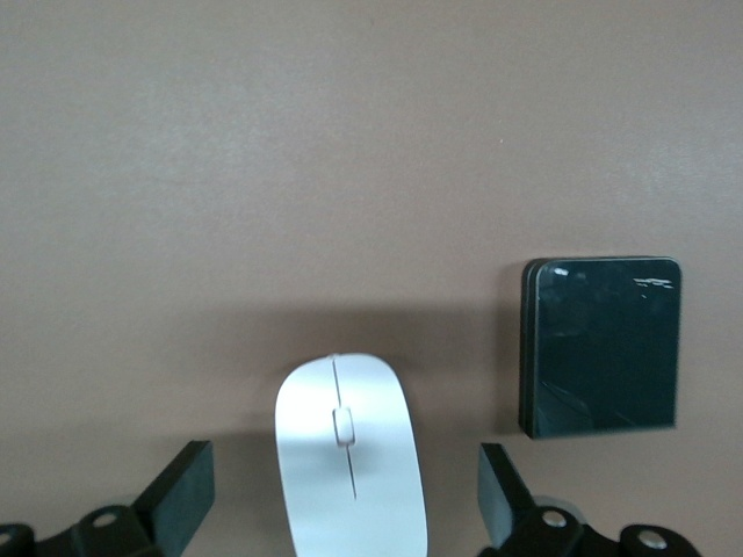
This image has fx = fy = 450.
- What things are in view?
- A white computer mouse, a dark glossy square object and two black gripper fingers are in view over a greyish-beige surface.
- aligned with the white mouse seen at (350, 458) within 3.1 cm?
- Yes.
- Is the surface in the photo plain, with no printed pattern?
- Yes, it's plain.
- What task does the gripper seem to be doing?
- Probably reaching to pick up the mouse.
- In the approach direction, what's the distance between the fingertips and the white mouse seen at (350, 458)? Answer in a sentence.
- Along the gripper's pointing direction, the white mouse seen at (350, 458) lies ahead of the fingertips by 2.2 cm.
